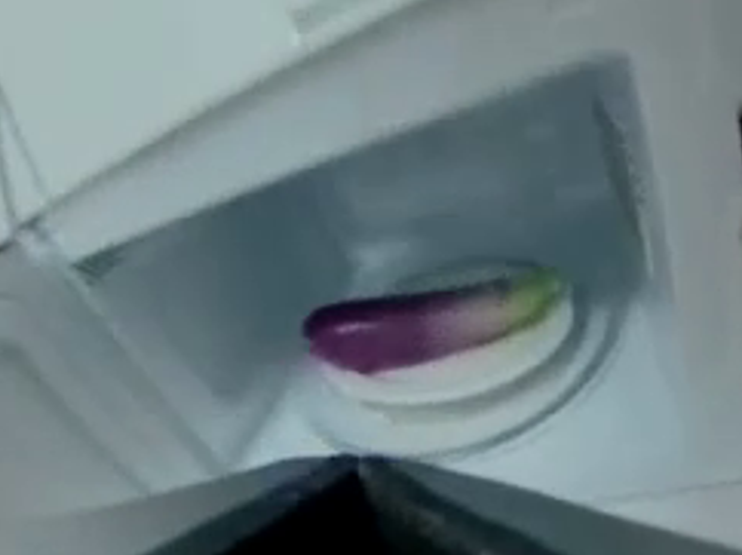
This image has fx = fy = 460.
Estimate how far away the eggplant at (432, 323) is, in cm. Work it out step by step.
Actual size ≈ 16.0 cm
Edges: (310, 346), (557, 301)
Size in pixels = √((557 - 310)² + (346 - 301)²) = 251 px
Distance = focal length × actual size / size in pixels = 460 × 16.0 / 251 = 29.3 cm
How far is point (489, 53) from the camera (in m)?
0.121
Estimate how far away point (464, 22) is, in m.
0.118
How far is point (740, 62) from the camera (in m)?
0.099
